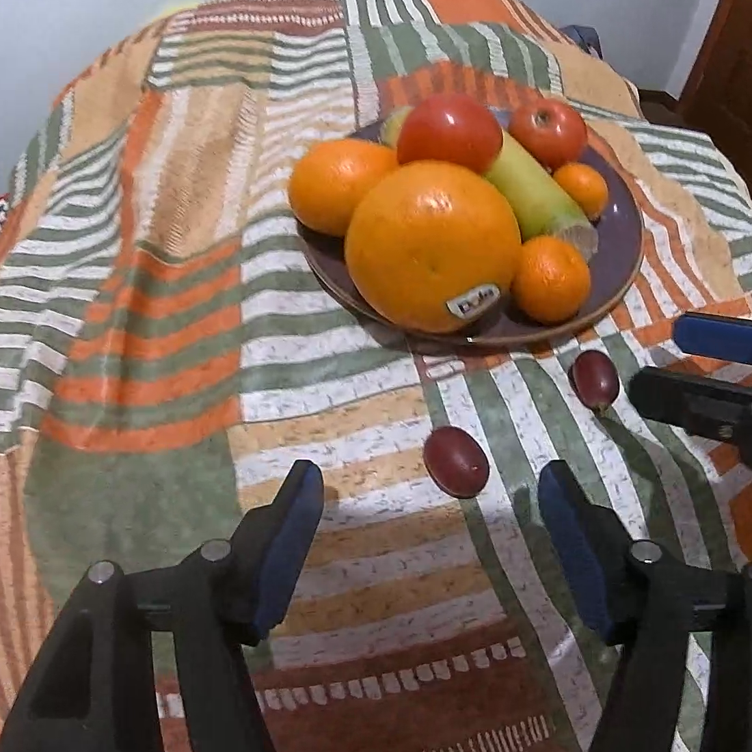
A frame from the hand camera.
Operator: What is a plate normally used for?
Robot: holding or serving food
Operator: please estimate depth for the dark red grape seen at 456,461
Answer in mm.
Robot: The dark red grape seen at 456,461 sits about 143 mm away.
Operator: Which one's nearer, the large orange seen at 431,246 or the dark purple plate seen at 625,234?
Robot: The large orange is the nearer one.
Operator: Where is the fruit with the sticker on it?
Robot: The fruit with the sticker is on the plate.
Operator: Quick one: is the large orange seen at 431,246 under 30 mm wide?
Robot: no
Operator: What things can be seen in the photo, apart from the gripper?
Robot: oranges, red tomatoes, a long green item, dark red grapes, a plate, a patterned cloth
